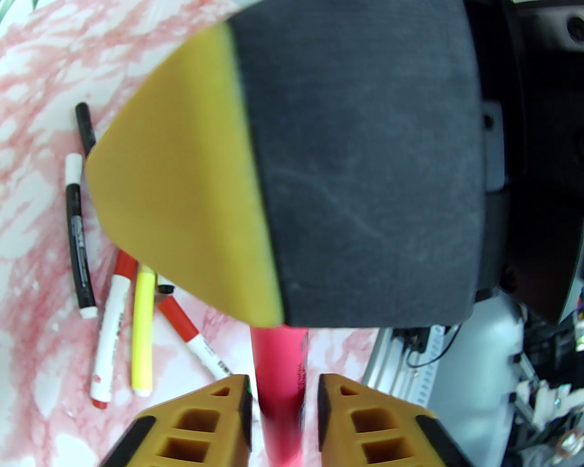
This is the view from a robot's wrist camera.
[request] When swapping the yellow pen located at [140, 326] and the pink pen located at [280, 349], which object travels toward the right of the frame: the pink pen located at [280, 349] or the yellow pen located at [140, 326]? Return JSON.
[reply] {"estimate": "the yellow pen"}
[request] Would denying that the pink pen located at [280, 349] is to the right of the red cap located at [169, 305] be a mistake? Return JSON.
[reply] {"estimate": "yes"}
